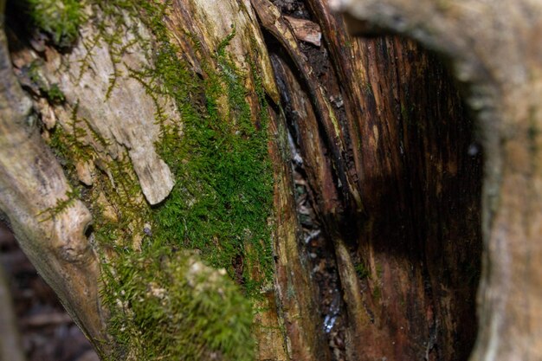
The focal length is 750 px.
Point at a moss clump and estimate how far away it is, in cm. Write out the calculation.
Pixel: (219, 176)
Edges: (226, 39), (248, 293)
Size in the image = sqrt((248 - 226)^2 + (293 - 39)^2) = 255 px
Real size ≈ 16.0 cm
Depth = focal length * real size / size in the image = 750 * 16.0 / 255 = 47.1 cm
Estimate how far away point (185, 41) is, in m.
0.45
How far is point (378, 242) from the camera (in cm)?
51.4
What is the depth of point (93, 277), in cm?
45.0
